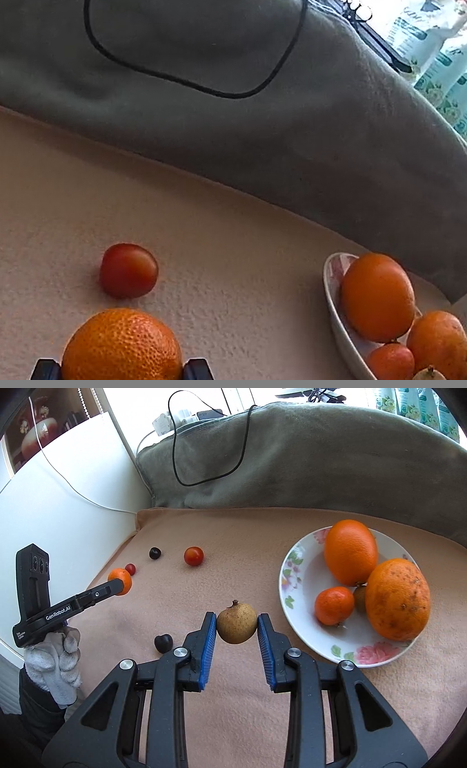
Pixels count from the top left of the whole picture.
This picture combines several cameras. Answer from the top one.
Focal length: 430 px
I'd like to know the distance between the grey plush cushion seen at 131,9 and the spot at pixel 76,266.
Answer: 18.2 centimeters
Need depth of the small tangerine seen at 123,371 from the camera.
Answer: 9.7 centimeters
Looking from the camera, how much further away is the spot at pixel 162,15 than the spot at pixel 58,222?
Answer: 4.2 centimeters
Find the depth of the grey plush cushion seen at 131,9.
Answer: 27.7 centimeters
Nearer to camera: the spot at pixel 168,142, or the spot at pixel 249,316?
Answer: the spot at pixel 249,316
